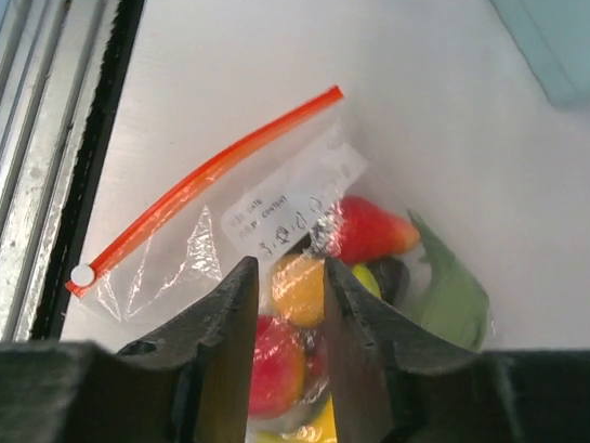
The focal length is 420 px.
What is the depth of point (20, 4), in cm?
37.3
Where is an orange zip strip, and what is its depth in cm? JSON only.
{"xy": [210, 172], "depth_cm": 30.5}
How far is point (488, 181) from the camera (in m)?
0.422
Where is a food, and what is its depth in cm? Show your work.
Position in the image: (277, 356)
Opposite edges: (273, 418), (283, 321)
Size in the image = sqrt((283 - 273)^2 + (418 - 321)^2) = 98 px
True size: about 6.7 cm
Depth = focal length * true size / size in the image = 420 * 6.7 / 98 = 28.7 cm
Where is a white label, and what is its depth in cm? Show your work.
Position in the image: (280, 210)
Opposite edges: (237, 248), (350, 147)
Size in the image = sqrt((350 - 237)^2 + (248 - 147)^2) = 152 px
True size: about 11.2 cm
Depth = focal length * true size / size in the image = 420 * 11.2 / 152 = 30.9 cm
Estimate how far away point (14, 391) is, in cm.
3.2
